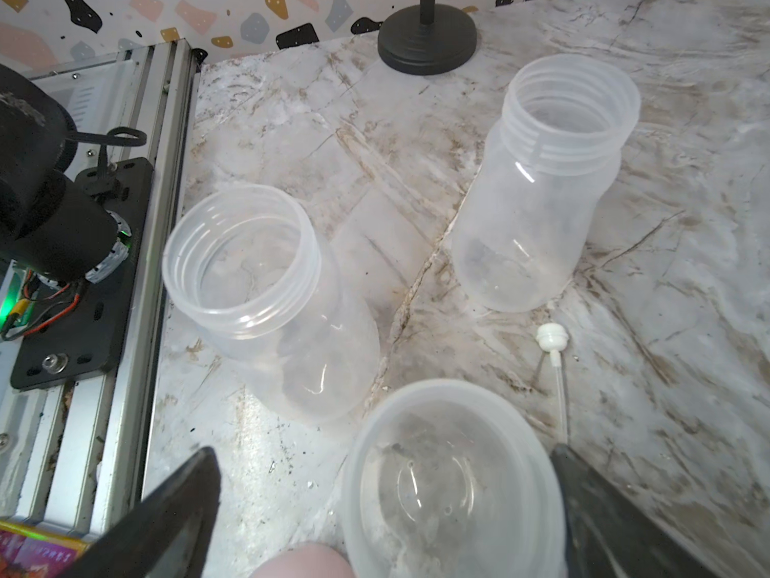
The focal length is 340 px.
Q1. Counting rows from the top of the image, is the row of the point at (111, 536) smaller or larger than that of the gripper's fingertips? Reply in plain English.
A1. The row number is larger for the point at (111, 536).

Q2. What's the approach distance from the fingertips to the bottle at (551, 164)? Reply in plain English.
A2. To be level with the bottle at (551, 164), the gripper must still advance 8.0 cm.

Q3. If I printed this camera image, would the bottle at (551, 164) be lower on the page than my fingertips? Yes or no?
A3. No.

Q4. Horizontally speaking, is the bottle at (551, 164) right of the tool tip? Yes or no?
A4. yes

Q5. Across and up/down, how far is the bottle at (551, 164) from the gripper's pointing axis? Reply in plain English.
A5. Aligning the claw with the bottle at (551, 164) in the tool frame takes 6.6 cm to the right and 6.1 cm up.

